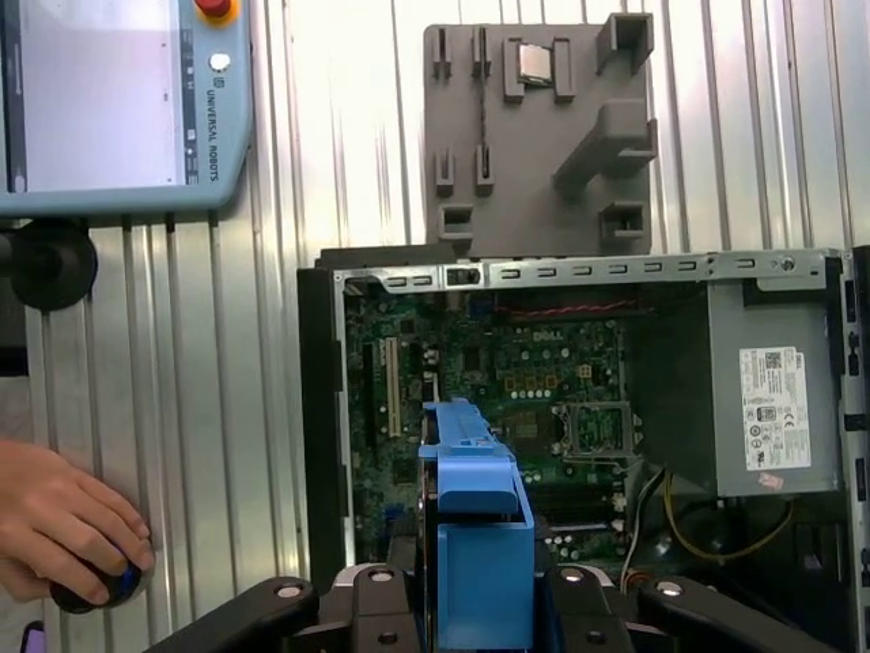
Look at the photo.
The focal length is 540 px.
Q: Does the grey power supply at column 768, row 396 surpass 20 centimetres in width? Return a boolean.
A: false
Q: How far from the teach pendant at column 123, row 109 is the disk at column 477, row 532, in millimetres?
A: 507 millimetres
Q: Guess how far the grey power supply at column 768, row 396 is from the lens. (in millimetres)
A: 343 millimetres
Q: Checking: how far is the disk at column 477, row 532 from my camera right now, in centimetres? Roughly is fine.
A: 12 centimetres
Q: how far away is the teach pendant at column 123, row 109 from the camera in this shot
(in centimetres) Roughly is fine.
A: 47 centimetres
